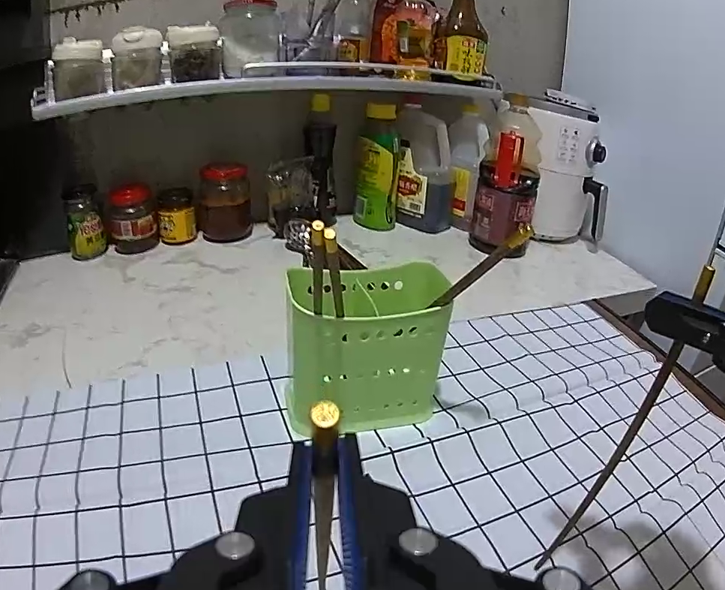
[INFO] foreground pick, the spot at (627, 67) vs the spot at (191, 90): the spot at (191, 90)
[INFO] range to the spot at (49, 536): 10.4 inches
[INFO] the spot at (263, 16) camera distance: 24.7 inches
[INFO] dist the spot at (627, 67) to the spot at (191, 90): 33.8 inches
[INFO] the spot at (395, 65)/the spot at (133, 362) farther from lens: the spot at (395, 65)
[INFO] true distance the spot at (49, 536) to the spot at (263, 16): 29.0 inches
